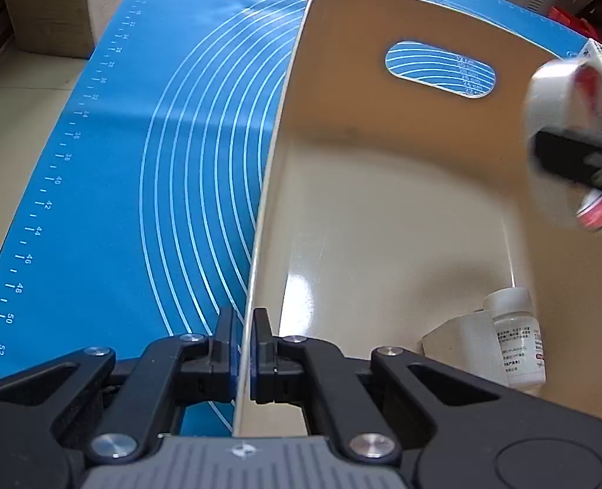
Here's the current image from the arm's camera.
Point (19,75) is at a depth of 841 millimetres.
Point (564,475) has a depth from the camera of 52 millimetres.
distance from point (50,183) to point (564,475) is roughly 298 millimetres
